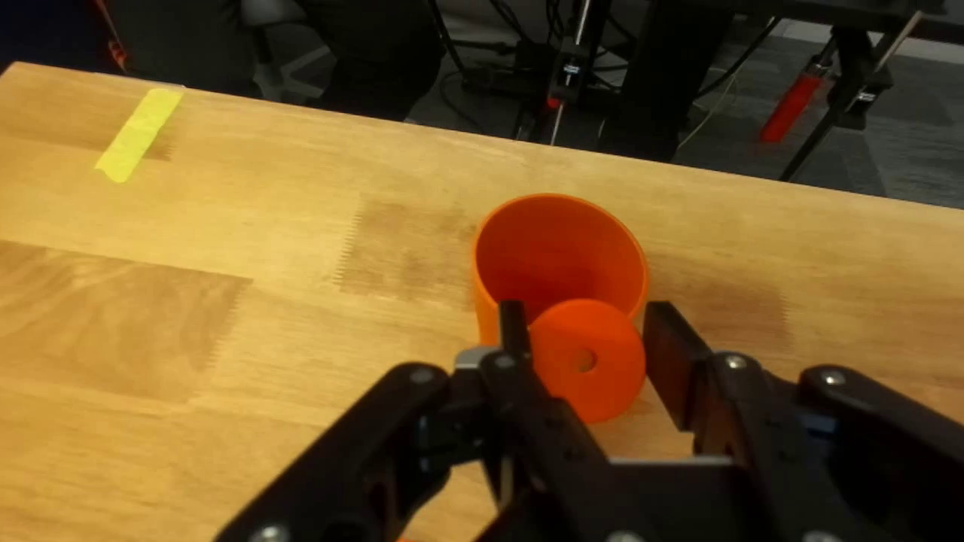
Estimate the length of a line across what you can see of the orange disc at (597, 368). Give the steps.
True size ≈ 3.7 cm
Edge pixels: (556, 304), (625, 410)
Apparent size = √((625 − 556)² + (410 − 304)²) = 126 px
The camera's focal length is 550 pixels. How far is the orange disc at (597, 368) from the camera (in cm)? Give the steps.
Depth = focal length × true size / apparent size = 550 × 3.7 / 126 = 16.2 cm
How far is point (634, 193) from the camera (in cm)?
38.0
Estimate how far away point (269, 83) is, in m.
1.175
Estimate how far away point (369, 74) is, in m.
0.949
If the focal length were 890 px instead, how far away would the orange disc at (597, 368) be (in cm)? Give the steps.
Depth = focal length × true size / apparent size = 890 × 3.7 / 126 = 26.1 cm
